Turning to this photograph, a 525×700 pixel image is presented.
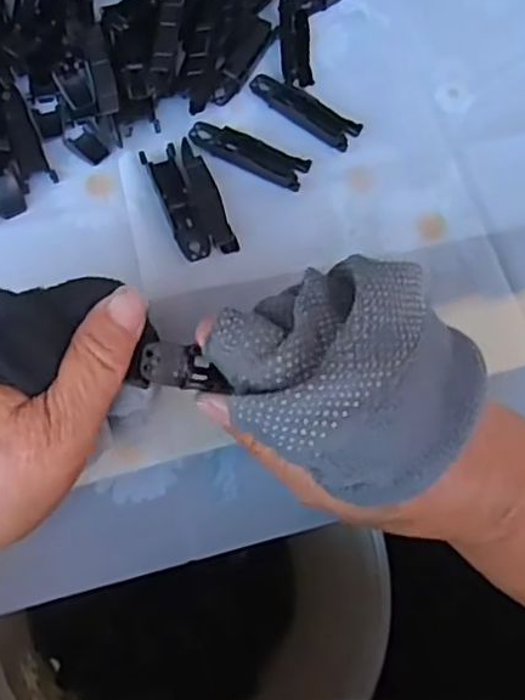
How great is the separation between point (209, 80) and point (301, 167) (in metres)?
0.069

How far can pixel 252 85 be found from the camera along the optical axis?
386 millimetres

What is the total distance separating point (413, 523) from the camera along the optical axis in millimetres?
267

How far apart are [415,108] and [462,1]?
0.091m

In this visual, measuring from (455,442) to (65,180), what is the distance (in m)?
0.230

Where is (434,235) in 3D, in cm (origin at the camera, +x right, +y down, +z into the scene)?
(8.7, -5.9, 37.0)

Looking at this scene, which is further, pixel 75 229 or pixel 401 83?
pixel 401 83

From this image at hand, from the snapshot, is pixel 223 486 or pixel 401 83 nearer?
pixel 223 486

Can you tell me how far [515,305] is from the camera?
14.35 inches

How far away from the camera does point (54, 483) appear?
0.772 feet

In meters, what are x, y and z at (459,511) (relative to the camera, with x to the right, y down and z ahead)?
(0.068, 0.055, 0.266)

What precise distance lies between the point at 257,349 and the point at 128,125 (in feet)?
0.609

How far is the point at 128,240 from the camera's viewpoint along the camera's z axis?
355mm

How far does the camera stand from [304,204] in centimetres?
37.1

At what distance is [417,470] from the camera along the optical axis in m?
0.245

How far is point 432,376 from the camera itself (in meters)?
0.254

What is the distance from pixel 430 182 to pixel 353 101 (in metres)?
0.063

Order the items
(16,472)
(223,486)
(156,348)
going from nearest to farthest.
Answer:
1. (16,472)
2. (156,348)
3. (223,486)

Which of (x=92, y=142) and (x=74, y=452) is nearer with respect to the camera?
(x=74, y=452)

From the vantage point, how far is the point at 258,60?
0.389 m

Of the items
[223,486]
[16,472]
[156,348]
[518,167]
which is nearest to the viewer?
[16,472]

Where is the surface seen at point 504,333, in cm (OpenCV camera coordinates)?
(11.7, -0.9, 36.2)

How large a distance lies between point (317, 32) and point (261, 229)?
13.2 centimetres
